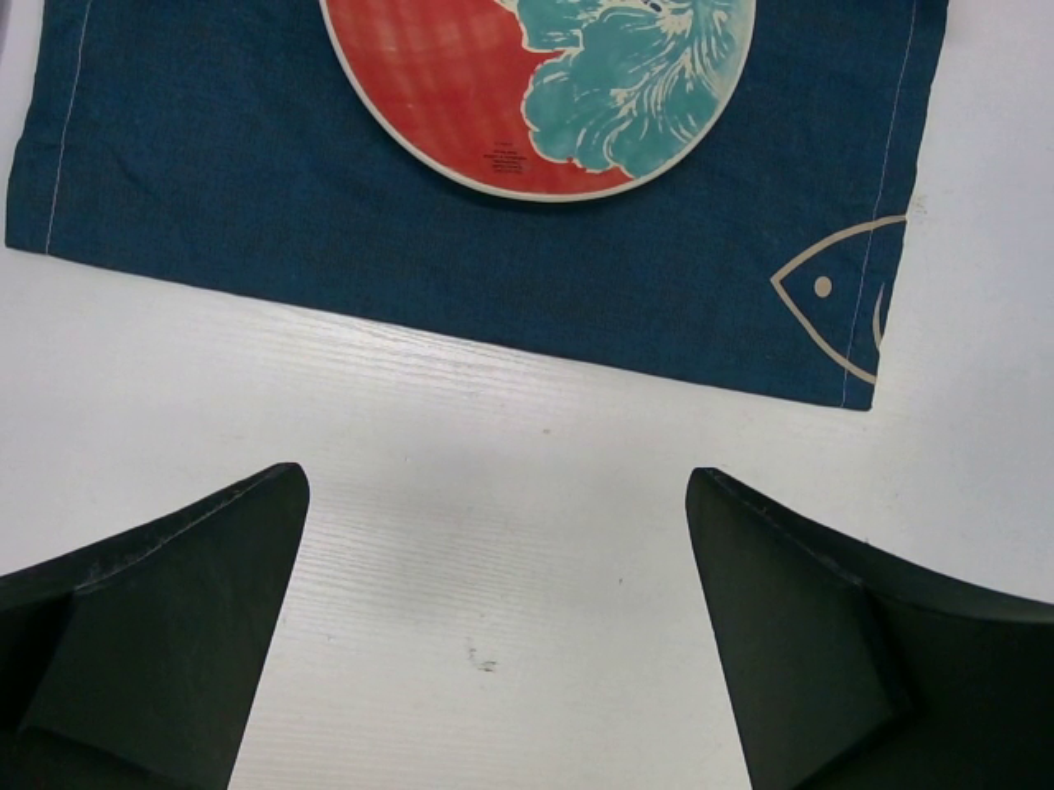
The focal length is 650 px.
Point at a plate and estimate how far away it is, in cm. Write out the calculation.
Pixel: (532, 99)
Edge pixels: (363, 100), (728, 100)
Span in the image = 728 − 363 = 365 px
Actual span ≈ 18.0 cm
Depth = focal length × actual span / span in the image = 650 × 18.0 / 365 = 32.1 cm
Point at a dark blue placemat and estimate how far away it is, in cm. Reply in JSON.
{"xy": [203, 148], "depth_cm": 31.1}
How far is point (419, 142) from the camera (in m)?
0.304
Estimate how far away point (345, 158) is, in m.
0.320
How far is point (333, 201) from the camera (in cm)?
32.0
